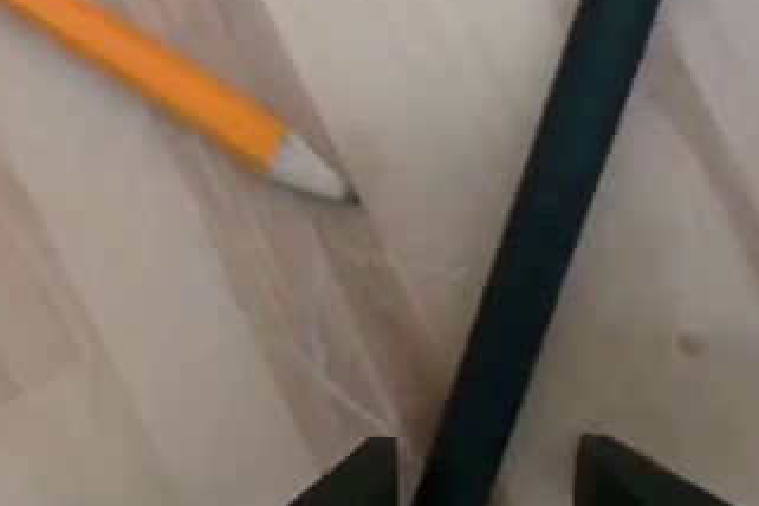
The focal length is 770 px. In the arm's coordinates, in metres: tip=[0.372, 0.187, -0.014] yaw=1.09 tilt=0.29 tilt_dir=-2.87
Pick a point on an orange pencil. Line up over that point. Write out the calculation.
Orange pencil: at (93, 34)
Where the gripper would land: (484, 468)
Gap right in the picture ≈ -0.049 m
Gap up in the picture ≈ 0.058 m
Picture right, in the arm's axes = (cos(yaw), sin(yaw)) = (cos(1.09), sin(1.09)) = (0.462, 0.887)
Picture up, in the arm's axes = (-sin(yaw), cos(yaw)) = (-0.887, 0.462)
Move = gap right * picture right + gap up * picture up = -0.049 * (0.462, 0.887) + 0.058 * (-0.887, 0.462) = (-0.074, -0.017) m
Goal = tip + move = (0.372, 0.187) + (-0.074, -0.017) = (0.298, 0.170) m
Distance to move = sqrt((-0.074)^2 + (-0.017)^2) = 0.076 m
Lined up before the move (within 0.02 m)? 0.076 >= 0.02, so no
